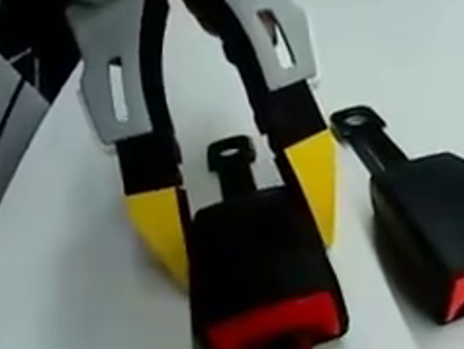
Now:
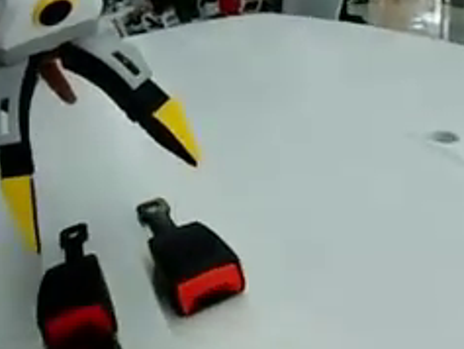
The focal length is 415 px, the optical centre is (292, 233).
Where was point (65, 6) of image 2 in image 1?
moved
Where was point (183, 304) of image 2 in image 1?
[451, 305]
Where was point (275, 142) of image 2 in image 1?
out of view
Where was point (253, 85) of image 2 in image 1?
out of view
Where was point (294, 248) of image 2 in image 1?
out of view
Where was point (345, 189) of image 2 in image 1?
out of view
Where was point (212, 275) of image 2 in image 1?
out of view
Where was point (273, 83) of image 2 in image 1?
out of view
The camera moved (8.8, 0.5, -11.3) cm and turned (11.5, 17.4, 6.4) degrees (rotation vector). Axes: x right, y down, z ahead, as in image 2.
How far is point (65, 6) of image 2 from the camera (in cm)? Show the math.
Same point in image 1: it moved, so can't triangulate
Depth by eye ≈ 19.2 cm
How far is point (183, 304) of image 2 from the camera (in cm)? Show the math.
Same point in image 1: (451, 305)
Lens distortion: too large to triangulate
Depth by eye ≈ 25.6 cm
